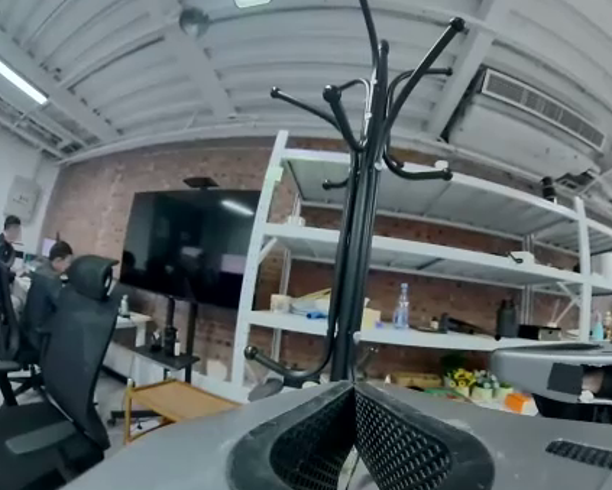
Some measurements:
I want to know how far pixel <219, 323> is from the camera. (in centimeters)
The depth is 163.0 cm.
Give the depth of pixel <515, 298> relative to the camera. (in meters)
1.261 m, roughly.
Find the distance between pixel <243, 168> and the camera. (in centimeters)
It's about 197.8 cm away.
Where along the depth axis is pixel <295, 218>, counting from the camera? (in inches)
48.0 in from the camera.
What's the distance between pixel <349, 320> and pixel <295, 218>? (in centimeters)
Looks like 98.7 cm.
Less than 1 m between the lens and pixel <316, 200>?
No.
